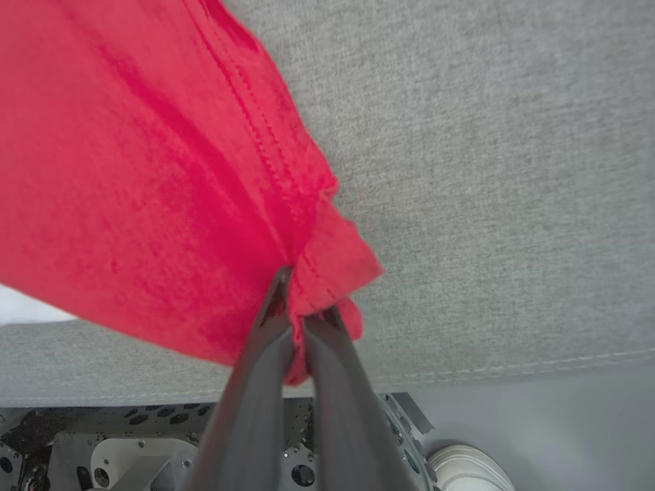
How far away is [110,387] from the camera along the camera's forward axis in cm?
15.0

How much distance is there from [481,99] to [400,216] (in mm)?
44

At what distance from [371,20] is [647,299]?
0.453ft

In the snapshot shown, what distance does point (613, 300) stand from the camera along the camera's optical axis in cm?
13.1

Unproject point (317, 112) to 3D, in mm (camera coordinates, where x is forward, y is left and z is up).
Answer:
(113, 3, 45)

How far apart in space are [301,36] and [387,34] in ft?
0.092

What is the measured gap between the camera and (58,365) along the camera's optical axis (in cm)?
14.6

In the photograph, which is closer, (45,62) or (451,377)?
(45,62)

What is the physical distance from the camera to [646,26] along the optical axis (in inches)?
4.18

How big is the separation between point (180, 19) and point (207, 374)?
139 millimetres

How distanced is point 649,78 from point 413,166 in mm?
74

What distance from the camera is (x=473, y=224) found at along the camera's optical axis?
12.2 cm

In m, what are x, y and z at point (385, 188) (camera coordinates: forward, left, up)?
(0.118, -0.019, 0.019)

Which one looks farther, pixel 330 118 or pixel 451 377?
pixel 451 377

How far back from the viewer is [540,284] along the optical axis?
130mm

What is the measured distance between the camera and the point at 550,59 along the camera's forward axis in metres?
0.109

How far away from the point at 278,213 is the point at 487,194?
0.232ft

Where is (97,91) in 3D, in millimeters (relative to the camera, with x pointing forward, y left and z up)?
(106, 80, 54)

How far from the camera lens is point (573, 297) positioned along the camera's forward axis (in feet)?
0.430

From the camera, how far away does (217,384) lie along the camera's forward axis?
0.482 feet
